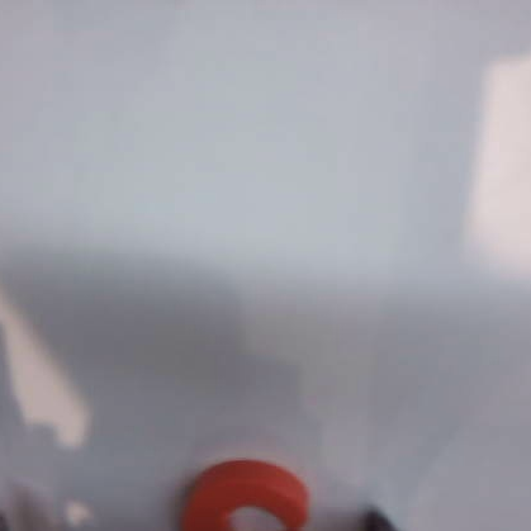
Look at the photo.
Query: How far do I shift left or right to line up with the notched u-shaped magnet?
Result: Right by 0.007 m
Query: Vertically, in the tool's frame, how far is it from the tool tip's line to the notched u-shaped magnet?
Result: Up by 0.005 m
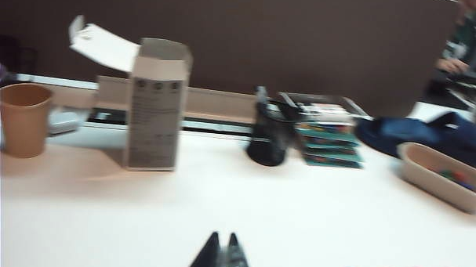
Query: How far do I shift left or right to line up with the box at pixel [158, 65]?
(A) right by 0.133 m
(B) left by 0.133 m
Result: B
